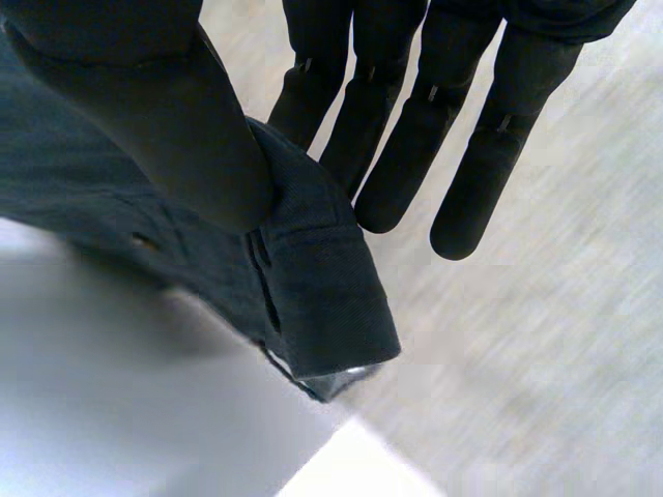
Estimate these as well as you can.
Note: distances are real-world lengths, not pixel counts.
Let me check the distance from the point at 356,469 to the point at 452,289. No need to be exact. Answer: 10 inches.
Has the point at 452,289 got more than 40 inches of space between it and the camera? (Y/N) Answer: N.
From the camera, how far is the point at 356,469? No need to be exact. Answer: 19 inches.
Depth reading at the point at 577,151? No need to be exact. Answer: 19 inches.
